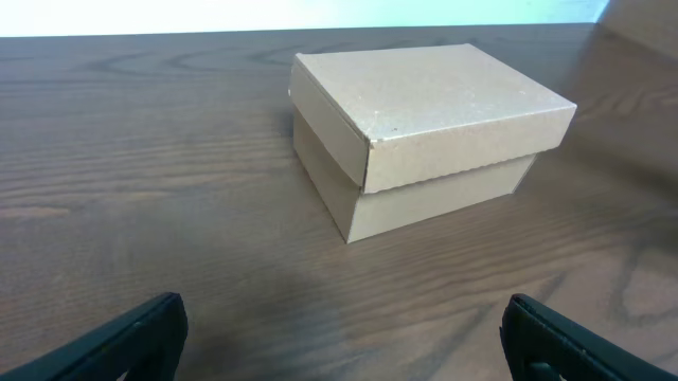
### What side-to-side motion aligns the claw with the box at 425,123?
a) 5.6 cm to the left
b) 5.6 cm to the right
b)

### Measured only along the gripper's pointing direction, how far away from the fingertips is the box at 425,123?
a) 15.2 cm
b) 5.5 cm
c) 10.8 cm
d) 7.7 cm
a)

